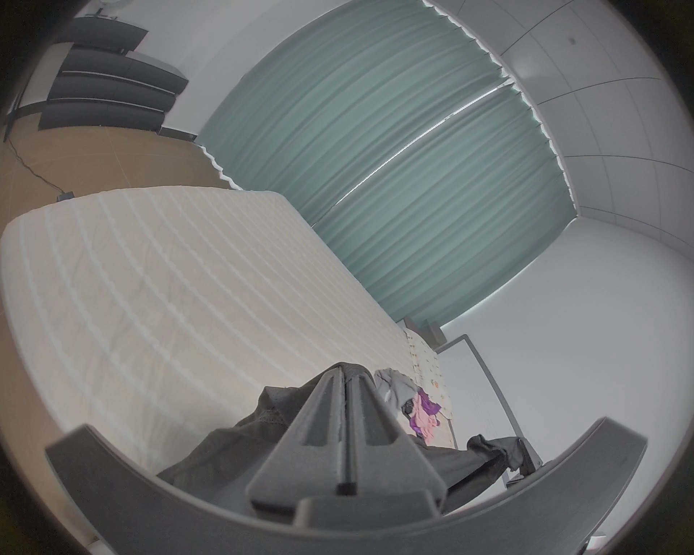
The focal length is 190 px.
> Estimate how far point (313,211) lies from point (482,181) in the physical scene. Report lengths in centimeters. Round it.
Looks like 157cm.
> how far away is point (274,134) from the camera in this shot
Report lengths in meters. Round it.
That's 1.37m.
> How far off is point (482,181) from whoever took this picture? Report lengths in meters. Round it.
The camera is 1.33m from point (482,181).
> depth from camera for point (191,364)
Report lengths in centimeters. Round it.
It's roughly 27cm from the lens.
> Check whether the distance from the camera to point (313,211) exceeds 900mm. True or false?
true
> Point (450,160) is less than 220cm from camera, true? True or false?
true
